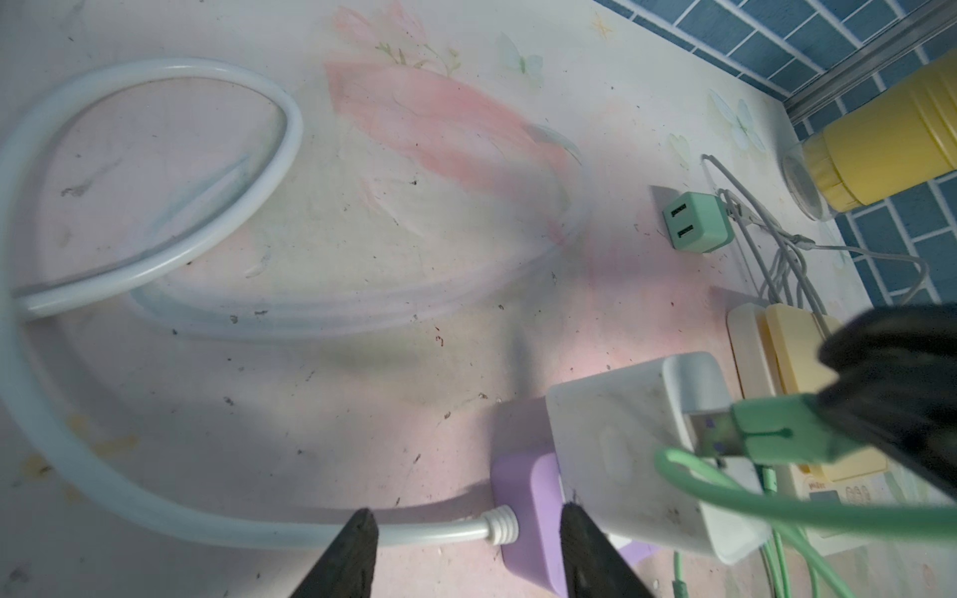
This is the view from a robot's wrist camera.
- the white adapter at (621, 445) side relative to gripper (left/right): right
- vertical error from the gripper axis to the white adapter at (621, 445), wrist view: 0.3 cm up
- the white adapter at (621, 445) axial distance ahead of gripper: 1.9 cm
